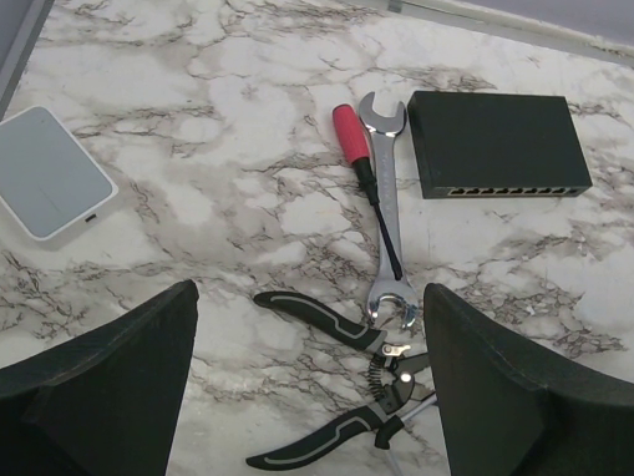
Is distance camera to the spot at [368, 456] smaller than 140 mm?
no
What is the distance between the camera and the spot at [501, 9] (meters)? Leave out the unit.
0.546
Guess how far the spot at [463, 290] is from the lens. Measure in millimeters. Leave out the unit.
406
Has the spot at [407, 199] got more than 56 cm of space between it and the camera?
no
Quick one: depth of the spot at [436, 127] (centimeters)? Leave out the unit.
43.5
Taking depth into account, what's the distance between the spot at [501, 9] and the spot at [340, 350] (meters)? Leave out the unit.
0.434
